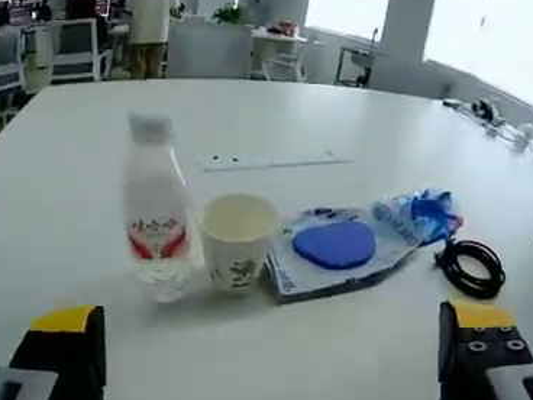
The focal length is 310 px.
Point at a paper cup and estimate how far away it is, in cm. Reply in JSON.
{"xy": [238, 242], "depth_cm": 23.6}
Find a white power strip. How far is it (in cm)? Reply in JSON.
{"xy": [271, 160], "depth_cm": 54.3}
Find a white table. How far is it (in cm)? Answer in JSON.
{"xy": [233, 394], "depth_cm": 19.0}
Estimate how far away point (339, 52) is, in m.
3.430
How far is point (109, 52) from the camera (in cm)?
234.8
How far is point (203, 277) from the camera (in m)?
0.293
